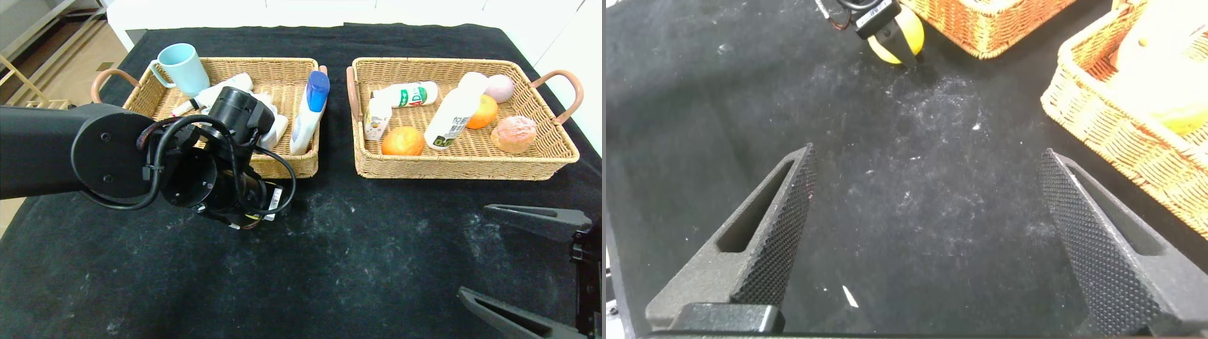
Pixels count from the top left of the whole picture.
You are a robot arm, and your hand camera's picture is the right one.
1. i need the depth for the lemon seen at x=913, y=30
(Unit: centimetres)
35.6 centimetres
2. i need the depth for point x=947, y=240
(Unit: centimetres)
28.3 centimetres
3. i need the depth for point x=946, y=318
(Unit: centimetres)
25.4 centimetres
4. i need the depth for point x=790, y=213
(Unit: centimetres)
10.1 centimetres
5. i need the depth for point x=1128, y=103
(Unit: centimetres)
24.7 centimetres
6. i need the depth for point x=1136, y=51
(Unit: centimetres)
29.8 centimetres
